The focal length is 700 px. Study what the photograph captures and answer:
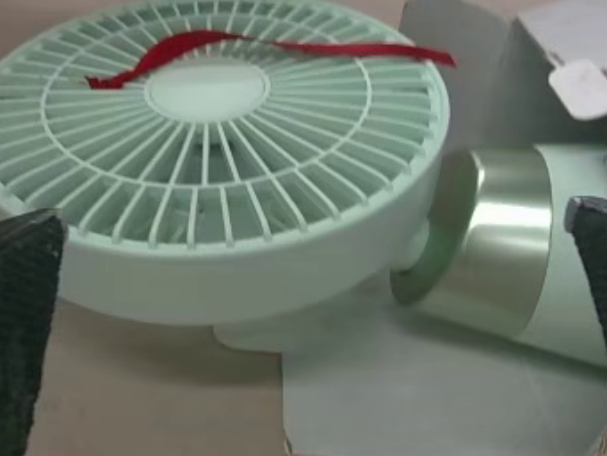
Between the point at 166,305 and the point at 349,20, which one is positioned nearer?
the point at 166,305

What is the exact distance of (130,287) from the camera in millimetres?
160

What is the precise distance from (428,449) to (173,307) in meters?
0.094

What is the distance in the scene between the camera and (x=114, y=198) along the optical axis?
0.167 metres

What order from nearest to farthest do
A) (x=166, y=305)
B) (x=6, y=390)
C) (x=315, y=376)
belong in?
(x=6, y=390)
(x=166, y=305)
(x=315, y=376)

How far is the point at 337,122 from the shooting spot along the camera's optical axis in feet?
0.637

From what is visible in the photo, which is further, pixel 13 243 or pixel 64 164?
pixel 64 164

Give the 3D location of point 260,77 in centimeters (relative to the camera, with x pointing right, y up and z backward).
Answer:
(-1.3, 4.6, -21.3)

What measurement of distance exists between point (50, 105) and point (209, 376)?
93mm

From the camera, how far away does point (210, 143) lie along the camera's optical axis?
18.6 centimetres

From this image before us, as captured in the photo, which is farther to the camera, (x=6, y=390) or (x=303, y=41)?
(x=303, y=41)

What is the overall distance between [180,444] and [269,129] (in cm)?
9.0

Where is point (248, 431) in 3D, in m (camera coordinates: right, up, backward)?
(-0.016, -0.058, -0.207)

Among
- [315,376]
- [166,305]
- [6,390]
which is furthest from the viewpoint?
[315,376]

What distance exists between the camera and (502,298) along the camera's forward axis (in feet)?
0.701

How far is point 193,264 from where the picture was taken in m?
0.155

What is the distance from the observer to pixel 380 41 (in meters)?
0.225

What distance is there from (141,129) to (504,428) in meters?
0.140

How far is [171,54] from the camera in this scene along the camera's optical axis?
0.729ft

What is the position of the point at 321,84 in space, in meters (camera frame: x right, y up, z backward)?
(0.005, 0.043, -0.210)

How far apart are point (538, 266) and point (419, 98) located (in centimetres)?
5.9

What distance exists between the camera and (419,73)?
211mm

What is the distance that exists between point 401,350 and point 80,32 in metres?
0.149
